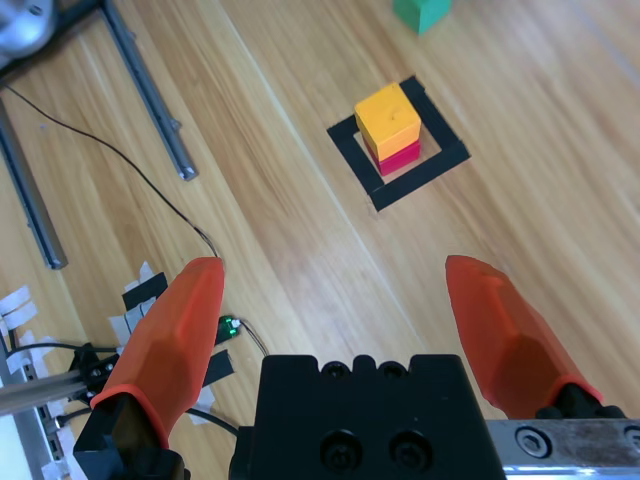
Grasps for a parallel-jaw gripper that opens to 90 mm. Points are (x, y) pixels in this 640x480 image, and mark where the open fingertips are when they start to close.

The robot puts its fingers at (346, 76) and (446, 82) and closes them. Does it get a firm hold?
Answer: No

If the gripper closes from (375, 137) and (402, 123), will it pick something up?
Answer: No

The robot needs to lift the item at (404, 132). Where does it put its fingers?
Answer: [[357, 148], [420, 111]]

